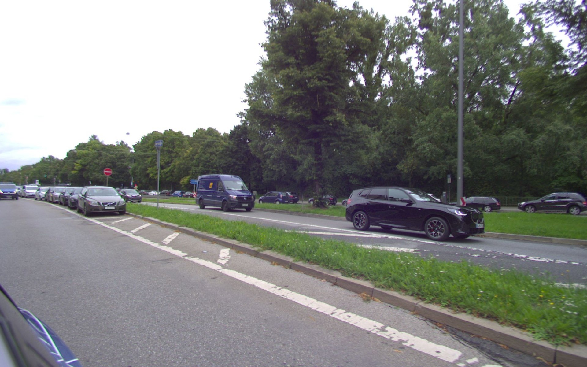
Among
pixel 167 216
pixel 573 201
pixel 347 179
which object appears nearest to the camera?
pixel 167 216

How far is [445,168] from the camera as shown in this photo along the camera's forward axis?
37020 mm

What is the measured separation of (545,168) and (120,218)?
3730cm

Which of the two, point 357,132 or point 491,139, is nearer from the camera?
point 357,132

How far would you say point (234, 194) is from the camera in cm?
2083

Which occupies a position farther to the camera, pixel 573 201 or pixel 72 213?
pixel 573 201

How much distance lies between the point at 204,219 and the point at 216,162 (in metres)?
61.0

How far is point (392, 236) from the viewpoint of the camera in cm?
971

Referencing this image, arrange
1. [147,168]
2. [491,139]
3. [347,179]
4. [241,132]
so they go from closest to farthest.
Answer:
[491,139] < [347,179] < [241,132] < [147,168]

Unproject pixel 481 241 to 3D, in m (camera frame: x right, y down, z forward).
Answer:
(5.62, 1.68, 8.93)

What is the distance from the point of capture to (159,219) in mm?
12411

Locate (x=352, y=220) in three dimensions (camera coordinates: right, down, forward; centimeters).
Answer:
(244, 140, 1169)

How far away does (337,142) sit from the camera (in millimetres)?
17958

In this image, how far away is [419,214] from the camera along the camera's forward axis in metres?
9.66

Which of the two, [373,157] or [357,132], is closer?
[357,132]

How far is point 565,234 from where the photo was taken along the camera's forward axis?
9.62 metres

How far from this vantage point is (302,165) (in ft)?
160

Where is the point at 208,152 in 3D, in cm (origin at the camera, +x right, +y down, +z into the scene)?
(-1848, -678, 6992)

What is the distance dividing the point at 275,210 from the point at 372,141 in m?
7.73

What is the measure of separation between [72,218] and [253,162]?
48.6 metres

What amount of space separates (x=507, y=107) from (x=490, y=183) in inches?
377

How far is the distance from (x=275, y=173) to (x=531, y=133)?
36.5 m

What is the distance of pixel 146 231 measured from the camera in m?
9.47
